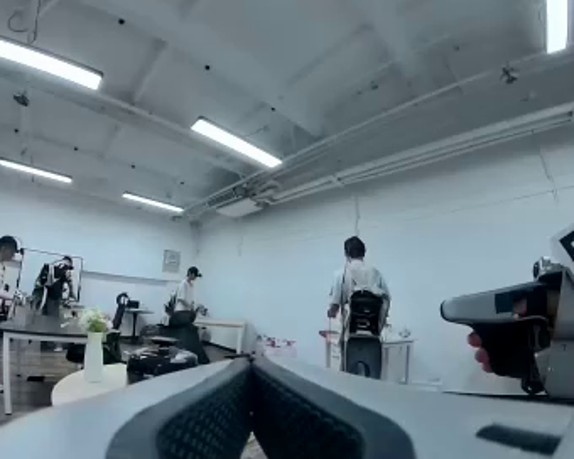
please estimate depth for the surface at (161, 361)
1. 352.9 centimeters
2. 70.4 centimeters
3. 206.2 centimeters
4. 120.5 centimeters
2
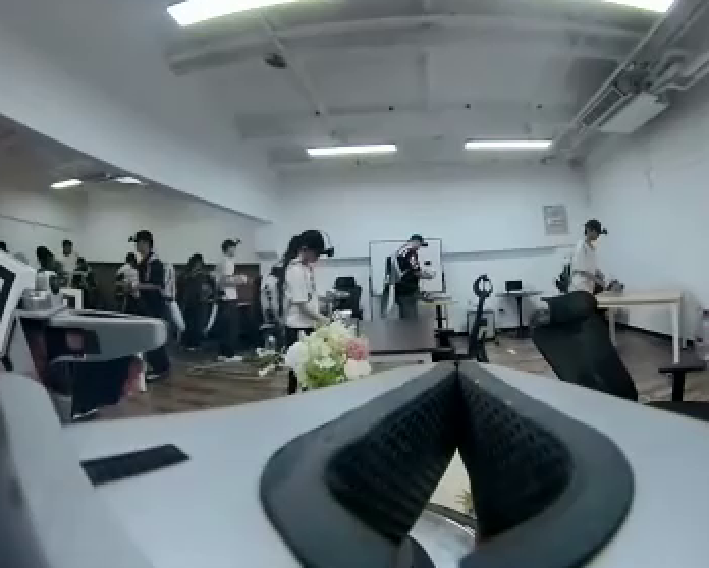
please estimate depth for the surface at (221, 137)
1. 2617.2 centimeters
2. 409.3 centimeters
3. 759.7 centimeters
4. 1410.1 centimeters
2
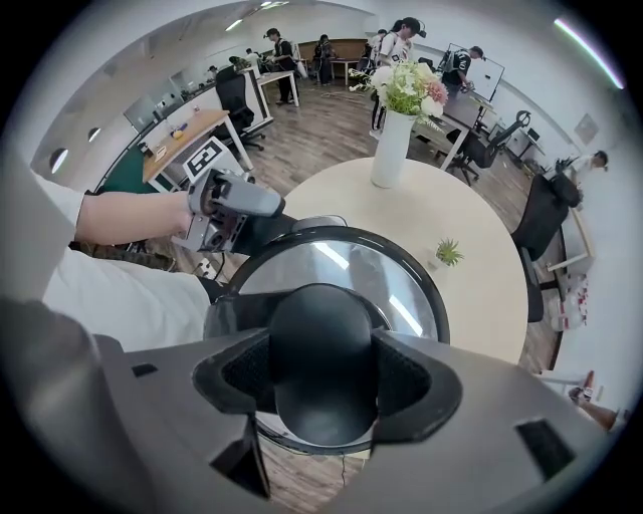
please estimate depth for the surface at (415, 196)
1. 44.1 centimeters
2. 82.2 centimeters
1
